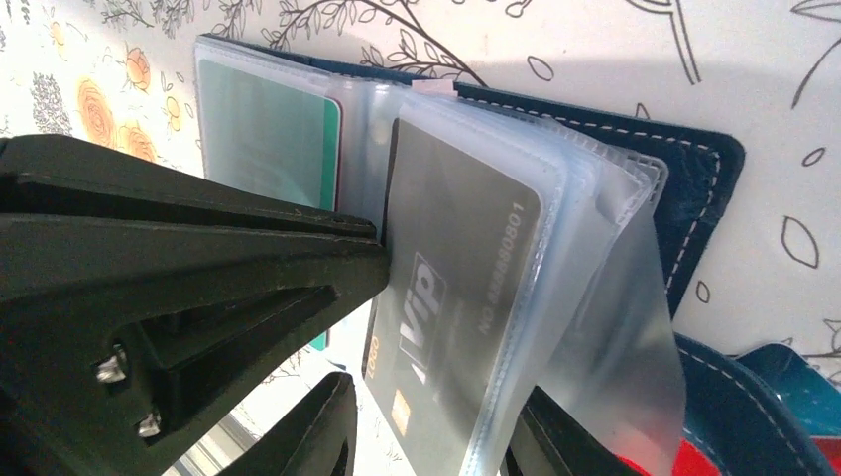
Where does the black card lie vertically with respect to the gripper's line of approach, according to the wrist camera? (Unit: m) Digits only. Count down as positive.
-0.039
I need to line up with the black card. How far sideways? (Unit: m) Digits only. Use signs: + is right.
0.006
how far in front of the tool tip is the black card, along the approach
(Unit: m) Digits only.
0.010
